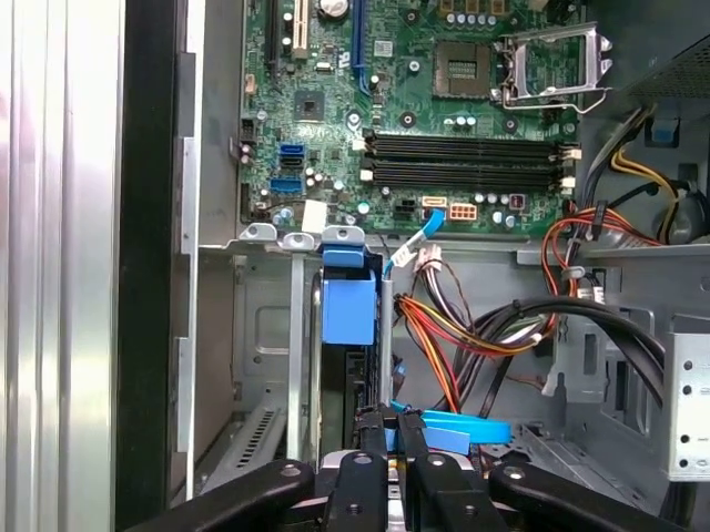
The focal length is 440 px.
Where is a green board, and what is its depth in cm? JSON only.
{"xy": [403, 41], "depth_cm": 31.6}
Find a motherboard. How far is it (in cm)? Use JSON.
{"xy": [375, 119], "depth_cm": 31.6}
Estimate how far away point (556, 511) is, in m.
0.10
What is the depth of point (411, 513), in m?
0.11
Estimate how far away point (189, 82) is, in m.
0.16
